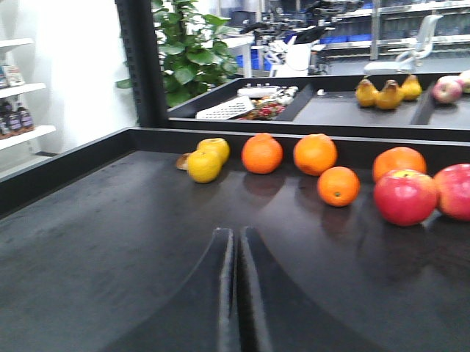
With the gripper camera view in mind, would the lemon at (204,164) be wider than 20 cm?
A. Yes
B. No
B
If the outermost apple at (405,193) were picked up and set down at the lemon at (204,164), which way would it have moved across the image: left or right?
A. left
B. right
A
